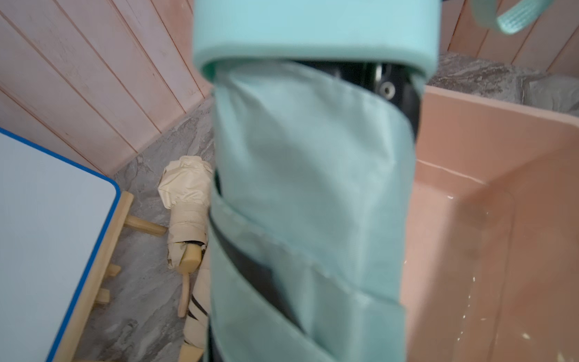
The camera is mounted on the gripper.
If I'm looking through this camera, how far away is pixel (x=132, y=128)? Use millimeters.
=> 519 mm or so.
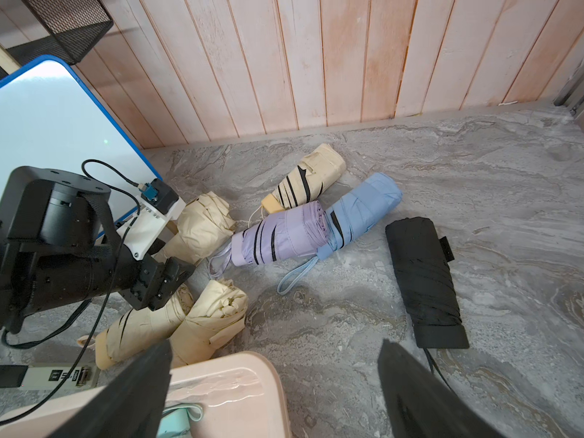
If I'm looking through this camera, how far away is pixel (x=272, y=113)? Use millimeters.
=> 523 mm or so.
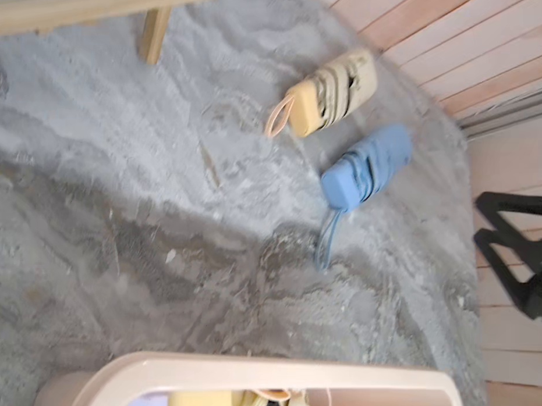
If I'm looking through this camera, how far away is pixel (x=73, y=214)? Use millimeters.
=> 263 mm or so.
